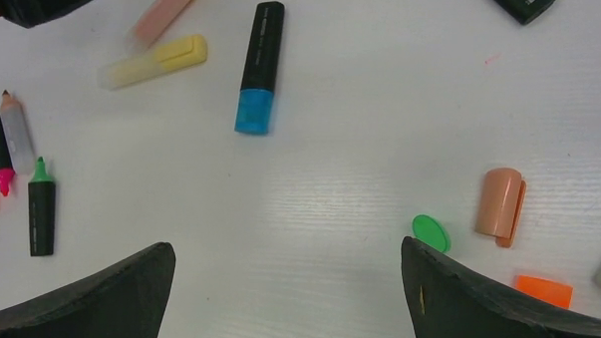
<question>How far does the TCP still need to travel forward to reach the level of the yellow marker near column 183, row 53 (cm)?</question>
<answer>22</answer>
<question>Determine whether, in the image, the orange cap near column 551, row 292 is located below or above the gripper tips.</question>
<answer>below</answer>
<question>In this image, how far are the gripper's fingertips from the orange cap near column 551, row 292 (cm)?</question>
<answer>16</answer>
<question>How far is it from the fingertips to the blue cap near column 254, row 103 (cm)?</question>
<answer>18</answer>
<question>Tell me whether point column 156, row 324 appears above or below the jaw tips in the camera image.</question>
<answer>below</answer>
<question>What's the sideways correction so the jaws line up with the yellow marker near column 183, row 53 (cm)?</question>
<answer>left 9</answer>
